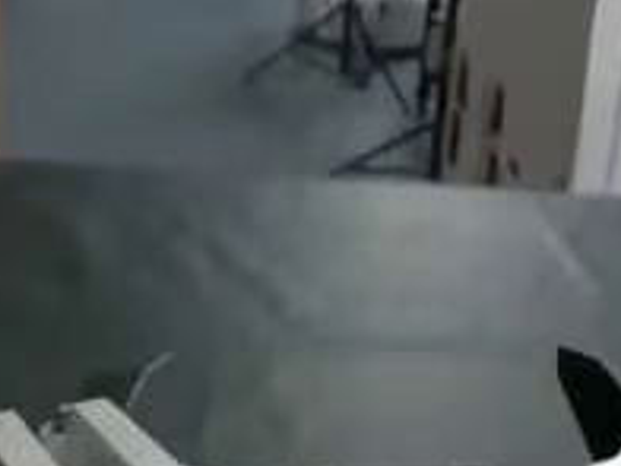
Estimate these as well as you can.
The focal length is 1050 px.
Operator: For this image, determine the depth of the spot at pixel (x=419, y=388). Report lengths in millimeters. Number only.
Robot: 455
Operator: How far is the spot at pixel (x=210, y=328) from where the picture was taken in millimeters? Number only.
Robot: 487
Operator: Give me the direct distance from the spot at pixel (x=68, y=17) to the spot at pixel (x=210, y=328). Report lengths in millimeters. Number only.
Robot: 3745
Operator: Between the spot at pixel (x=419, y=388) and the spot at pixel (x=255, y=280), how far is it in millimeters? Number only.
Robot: 114
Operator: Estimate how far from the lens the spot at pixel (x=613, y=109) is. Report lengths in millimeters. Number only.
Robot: 1373
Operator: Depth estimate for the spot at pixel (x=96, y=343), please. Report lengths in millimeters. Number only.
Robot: 467
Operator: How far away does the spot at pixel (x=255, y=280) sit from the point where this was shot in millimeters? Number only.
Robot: 530
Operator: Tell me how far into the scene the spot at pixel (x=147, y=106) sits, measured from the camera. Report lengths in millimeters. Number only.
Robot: 3192
